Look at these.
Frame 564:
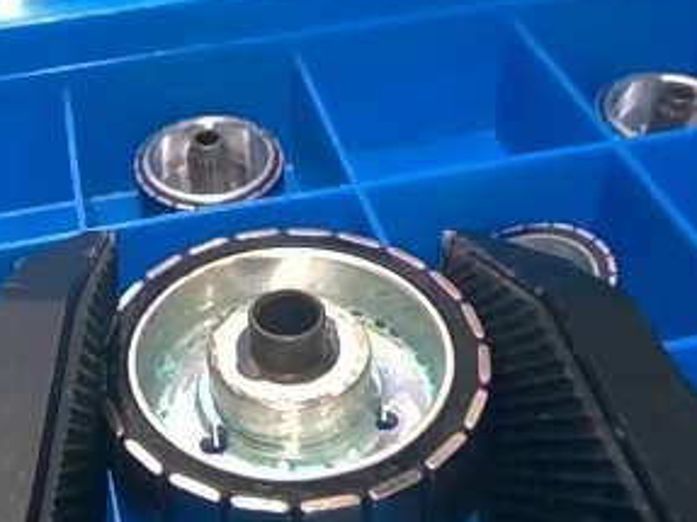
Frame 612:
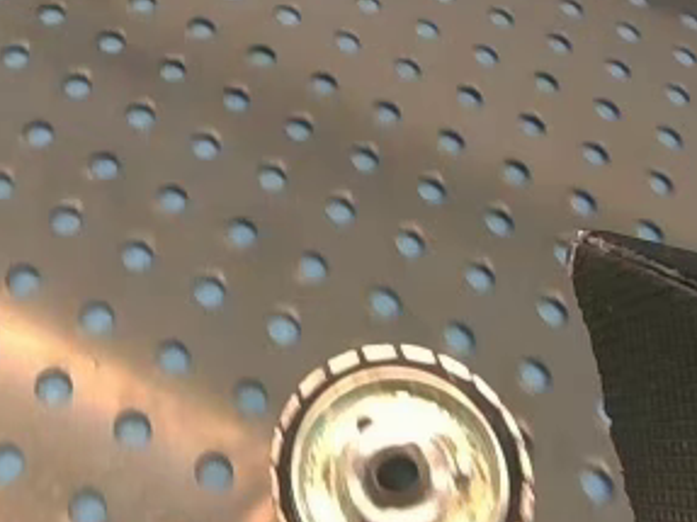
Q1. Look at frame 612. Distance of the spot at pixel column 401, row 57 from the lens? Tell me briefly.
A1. That's 233 mm.

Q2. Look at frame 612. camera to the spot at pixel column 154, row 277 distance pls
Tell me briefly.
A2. It's 181 mm away.

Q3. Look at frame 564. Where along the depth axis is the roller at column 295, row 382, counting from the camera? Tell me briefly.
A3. Estimated at 79 mm.

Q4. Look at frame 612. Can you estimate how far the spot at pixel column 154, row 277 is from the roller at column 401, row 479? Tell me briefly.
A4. Estimated: 62 mm.

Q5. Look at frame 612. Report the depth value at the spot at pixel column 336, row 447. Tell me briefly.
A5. Its depth is about 152 mm.

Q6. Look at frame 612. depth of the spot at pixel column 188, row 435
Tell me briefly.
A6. 168 mm.

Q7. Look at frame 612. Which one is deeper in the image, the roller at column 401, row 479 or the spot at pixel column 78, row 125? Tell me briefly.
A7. Farther: the spot at pixel column 78, row 125

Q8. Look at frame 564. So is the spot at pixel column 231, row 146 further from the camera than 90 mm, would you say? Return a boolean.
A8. true

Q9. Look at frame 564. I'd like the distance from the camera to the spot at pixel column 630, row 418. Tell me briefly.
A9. The camera is 70 mm from the spot at pixel column 630, row 418.

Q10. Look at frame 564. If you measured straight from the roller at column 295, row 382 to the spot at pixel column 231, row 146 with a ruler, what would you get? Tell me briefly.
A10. Looks like 145 mm.

